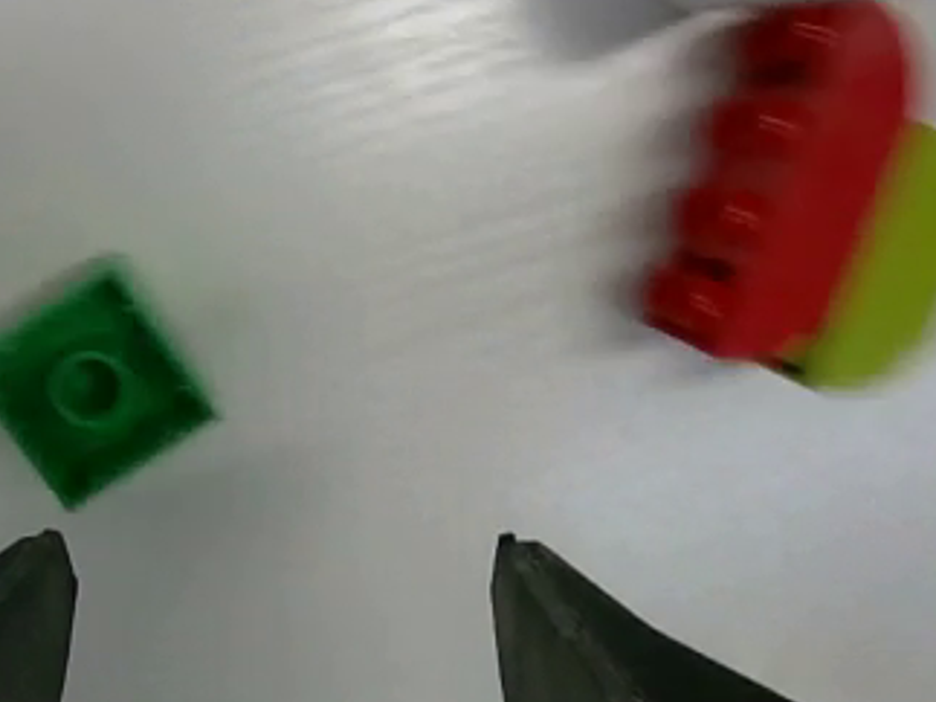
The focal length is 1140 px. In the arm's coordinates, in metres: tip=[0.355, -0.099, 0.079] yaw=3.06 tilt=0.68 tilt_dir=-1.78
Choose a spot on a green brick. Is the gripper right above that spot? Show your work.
Green brick: pixel (82, 378)
Going straight down, the gripper lands at: (253, 445)
Error right in the picture ≈ -0.029 m
Error up in the picture ≈ 0.017 m
Picture right, in the arm's axes = (cos(yaw), sin(yaw)) = (cos(3.06), sin(3.06)) = (-0.997, 0.082)
Picture up, in the arm's axes = (-sin(yaw), cos(yaw)) = (-0.082, -0.997)
Move = error right * picture right + error up * picture up = -0.029 * (-0.997, 0.082) + 0.017 * (-0.082, -0.997) = (0.028, -0.019) m
New position = tip + move = (0.355, -0.099) + (0.028, -0.019) = (0.383, -0.118) m
Length of the move = sqrt(0.028^2 + (-0.019)^2) = 0.034 m
Lined up (within 0.02 m)? 0.034 >= 0.02, so no
